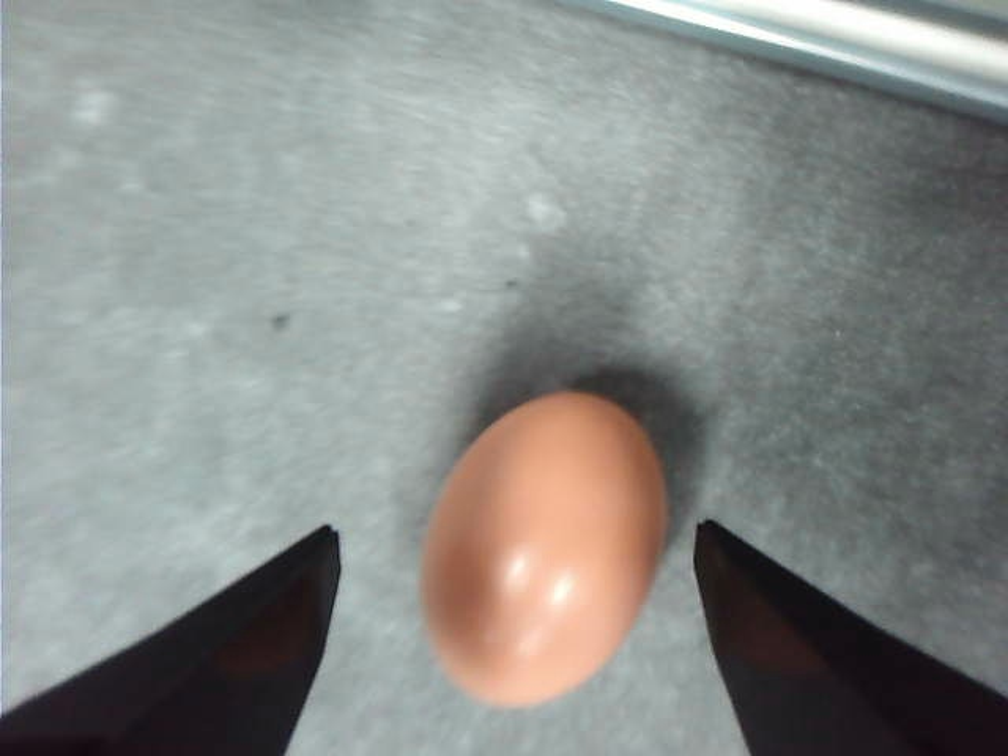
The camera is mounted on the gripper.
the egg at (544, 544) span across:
1.7 in
